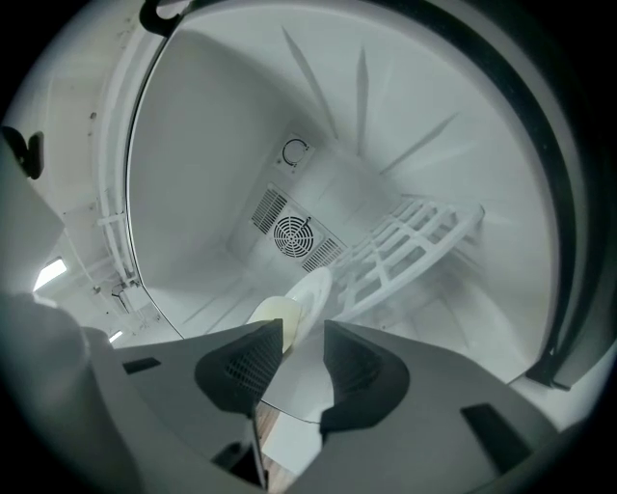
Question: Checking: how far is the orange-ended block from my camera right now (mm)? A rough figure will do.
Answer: This photo doesn't show any orange-ended block.

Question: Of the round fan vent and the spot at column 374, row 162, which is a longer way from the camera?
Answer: The round fan vent lies farther out.

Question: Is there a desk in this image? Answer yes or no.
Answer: no

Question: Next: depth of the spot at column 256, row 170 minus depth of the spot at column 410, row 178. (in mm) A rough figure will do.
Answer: 136mm behind.

